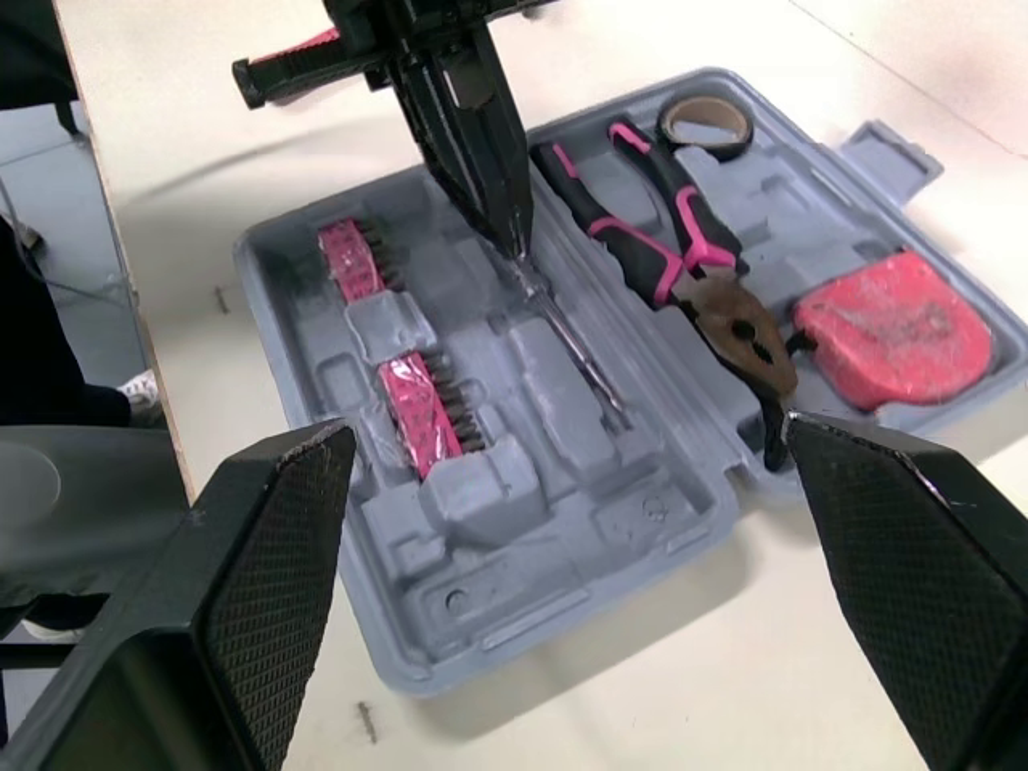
A gripper closing on the pink tape measure at column 890, row 330 needs an opening of about 6 centimeters.
In the comparison between the tape roll at column 704, row 121 and the pink tape measure at column 890, row 330, the closer to the camera is the pink tape measure.
